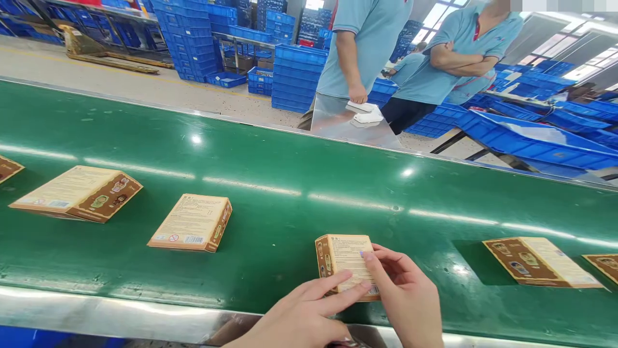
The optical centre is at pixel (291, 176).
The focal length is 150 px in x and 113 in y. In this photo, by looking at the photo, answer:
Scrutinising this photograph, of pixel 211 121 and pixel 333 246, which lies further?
pixel 211 121

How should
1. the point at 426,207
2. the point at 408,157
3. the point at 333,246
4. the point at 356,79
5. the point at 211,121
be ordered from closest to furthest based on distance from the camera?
the point at 333,246 < the point at 426,207 < the point at 211,121 < the point at 408,157 < the point at 356,79

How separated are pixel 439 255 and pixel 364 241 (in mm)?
231

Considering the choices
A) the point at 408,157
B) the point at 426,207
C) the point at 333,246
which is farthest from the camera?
the point at 408,157

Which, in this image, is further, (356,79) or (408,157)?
(356,79)

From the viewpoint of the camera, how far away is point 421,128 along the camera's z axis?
99.17 inches

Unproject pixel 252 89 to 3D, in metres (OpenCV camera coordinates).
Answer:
(-0.617, -1.806, 2.412)

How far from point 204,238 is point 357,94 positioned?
1.04 meters

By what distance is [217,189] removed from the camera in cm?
36.1

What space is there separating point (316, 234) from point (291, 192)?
0.457 feet

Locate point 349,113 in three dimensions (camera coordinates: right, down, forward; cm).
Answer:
(36.5, -53.2, 96.9)

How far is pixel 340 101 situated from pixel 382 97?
4.491ft

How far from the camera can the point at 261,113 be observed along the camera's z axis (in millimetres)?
2024

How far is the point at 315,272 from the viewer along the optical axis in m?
0.27

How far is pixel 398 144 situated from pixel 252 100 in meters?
2.29

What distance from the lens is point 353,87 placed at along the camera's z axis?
0.81 m

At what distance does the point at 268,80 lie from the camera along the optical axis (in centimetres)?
232.8

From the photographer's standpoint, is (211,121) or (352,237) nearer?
(352,237)

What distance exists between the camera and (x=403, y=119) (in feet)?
4.41

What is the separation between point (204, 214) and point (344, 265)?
0.762 feet

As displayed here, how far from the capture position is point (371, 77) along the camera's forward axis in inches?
34.23

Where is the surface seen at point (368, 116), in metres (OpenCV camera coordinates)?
(0.389, -0.408, 0.782)

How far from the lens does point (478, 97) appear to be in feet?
14.12
